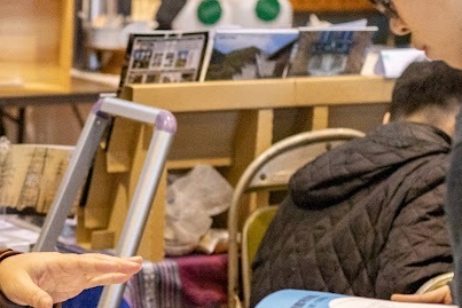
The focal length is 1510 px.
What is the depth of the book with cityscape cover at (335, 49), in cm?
428.5
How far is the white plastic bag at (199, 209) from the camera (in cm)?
402.7
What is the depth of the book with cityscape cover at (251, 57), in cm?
410.9
